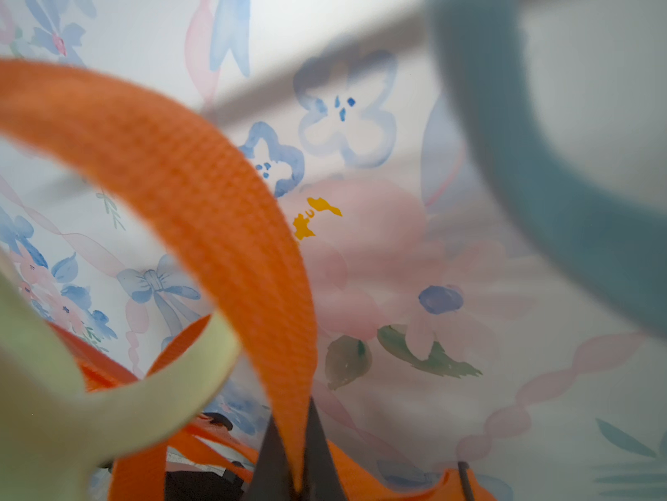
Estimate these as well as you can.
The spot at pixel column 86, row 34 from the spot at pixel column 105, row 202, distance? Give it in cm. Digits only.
15.5
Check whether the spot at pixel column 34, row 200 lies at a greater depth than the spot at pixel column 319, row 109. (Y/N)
Y
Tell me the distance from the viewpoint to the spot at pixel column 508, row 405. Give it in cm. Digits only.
26.5
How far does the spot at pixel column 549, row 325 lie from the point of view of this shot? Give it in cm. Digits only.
21.9
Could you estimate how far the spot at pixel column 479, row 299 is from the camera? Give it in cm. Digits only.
22.4
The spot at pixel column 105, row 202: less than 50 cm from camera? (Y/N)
Y
